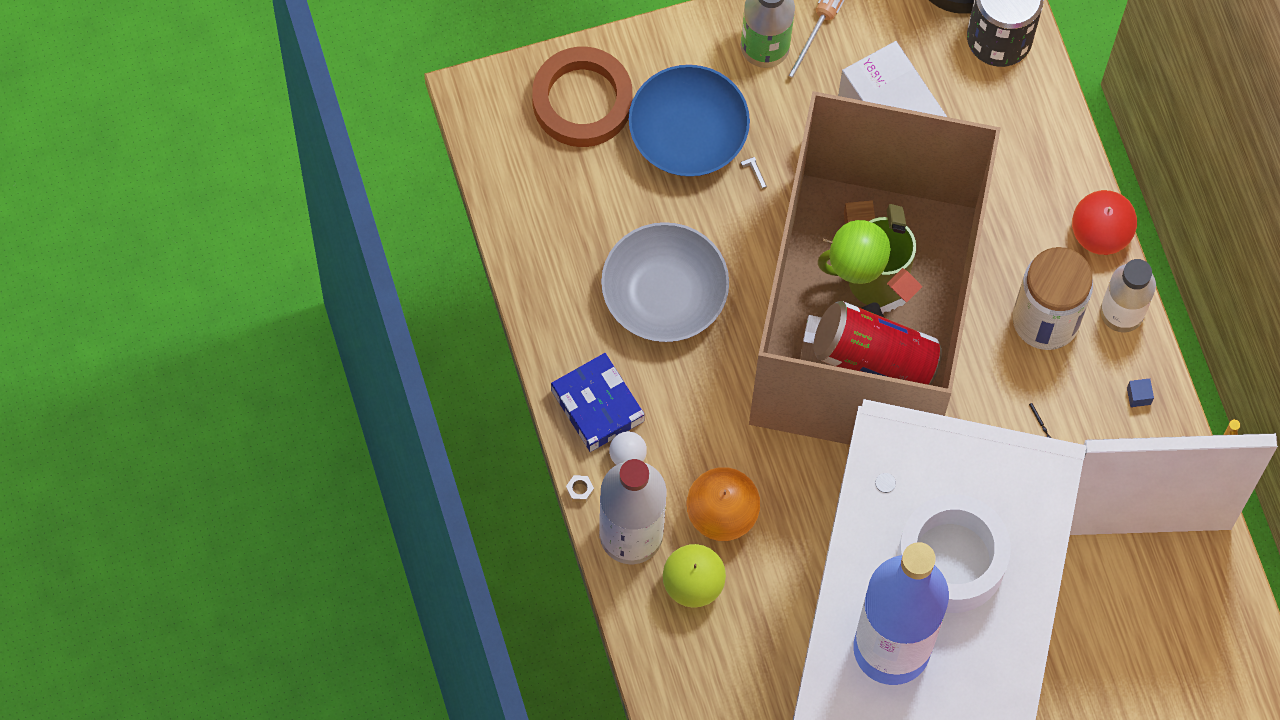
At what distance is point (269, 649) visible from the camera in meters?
4.657

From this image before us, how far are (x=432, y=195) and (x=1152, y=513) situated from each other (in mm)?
1236

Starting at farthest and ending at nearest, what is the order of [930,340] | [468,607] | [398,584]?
1. [398,584]
2. [930,340]
3. [468,607]

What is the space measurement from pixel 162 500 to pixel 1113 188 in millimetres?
1279

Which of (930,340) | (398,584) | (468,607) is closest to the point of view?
(468,607)

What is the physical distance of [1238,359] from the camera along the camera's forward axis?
15.277 feet

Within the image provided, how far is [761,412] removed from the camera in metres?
4.052

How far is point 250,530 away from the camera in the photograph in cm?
470.8

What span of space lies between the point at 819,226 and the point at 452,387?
76.2 centimetres

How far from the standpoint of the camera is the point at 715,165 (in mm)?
4178

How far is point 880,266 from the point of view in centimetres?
400.2

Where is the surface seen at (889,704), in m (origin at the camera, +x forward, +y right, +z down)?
(3.705, 0.242, 0.334)

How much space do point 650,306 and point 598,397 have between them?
128mm

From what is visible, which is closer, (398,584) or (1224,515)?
(1224,515)

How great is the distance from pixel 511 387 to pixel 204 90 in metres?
0.566

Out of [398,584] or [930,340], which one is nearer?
[930,340]

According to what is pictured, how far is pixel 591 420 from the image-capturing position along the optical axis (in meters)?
4.067

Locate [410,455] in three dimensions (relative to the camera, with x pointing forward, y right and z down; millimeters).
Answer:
(3815, -229, 95)

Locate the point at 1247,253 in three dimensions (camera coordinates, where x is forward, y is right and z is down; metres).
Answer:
(4.490, 0.715, -0.125)

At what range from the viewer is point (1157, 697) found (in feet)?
13.136

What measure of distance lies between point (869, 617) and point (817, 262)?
27.02 inches

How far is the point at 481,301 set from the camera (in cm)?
481.5

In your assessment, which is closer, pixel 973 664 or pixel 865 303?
pixel 973 664
